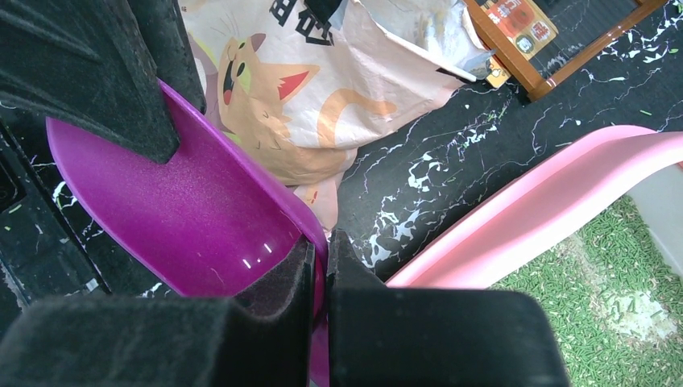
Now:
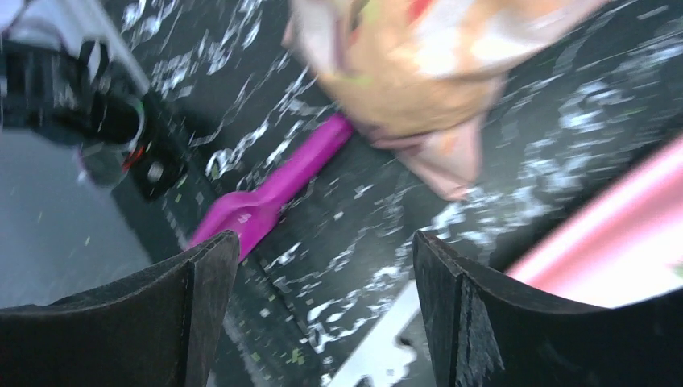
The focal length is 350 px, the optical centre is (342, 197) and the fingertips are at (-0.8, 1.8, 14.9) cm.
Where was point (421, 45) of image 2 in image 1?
[290, 118]
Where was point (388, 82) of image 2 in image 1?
[261, 142]
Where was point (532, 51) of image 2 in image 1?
[376, 137]
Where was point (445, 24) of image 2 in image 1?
[311, 106]
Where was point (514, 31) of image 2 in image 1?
[363, 120]
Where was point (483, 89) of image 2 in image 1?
[342, 157]
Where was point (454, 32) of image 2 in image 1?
[317, 113]
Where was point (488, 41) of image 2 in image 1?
[344, 124]
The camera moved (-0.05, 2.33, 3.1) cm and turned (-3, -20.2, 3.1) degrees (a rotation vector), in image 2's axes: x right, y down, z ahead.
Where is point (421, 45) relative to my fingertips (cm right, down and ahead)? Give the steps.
Same point in image 1: (290, 118)
Lens distortion: small
Corrected for the turn = (290, 118) rotated by (3, 20.2, -3.1) degrees = (410, 97)
Shift in y = 97 - 45 = 52 px
Pixels from centre = 97 - 197 = -100 px
Depth = (focal length * move down - pixels from centre * move ahead) / shift = (350 * 2.33 - (-100) * 3.1) / 52 = (815.5 - (-310)) / 52 = 1125.5 / 52 = 21.6 cm
Right of the camera = (x - centre x) * depth / focal length = (421 - 342) * 21.6 / 350 = 4.9 cm
Down from the camera = (y - centre y) * depth / focal length = (45 - 197) * 21.6 / 350 = -9.4 cm
From the fingertips = (right, down, depth) - fingertips = (4.9, -9.4, 21.6) - (-0.8, 1.8, 14.9) = (5.7, -11.2, 6.7) cm
Between the fingers? no
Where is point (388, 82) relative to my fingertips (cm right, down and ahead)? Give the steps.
Same point in image 1: (261, 142)
Lens distortion: small
Corrected for the turn = (261, 142) rotated by (3, 20.2, -3.1) degrees = (382, 125)
Shift in y = 125 - 82 = 43 px
Pixels from centre = 125 - 197 = -72 px
Depth = (focal length * move down - pixels from centre * move ahead) / shift = (350 * 2.33 - (-72) * 3.1) / 43 = (815.5 - (-223.2)) / 43 = 1038.7 / 43 = 24.2 cm
Right of the camera = (x - centre x) * depth / focal length = (388 - 342) * 24.2 / 350 = 3.2 cm
Down from the camera = (y - centre y) * depth / focal length = (82 - 197) * 24.2 / 350 = -8.0 cm
From the fingertips = (right, down, depth) - fingertips = (3.2, -8.0, 24.2) - (-0.8, 1.8, 14.9) = (4.0, -9.8, 9.3) cm
Between the fingers? no
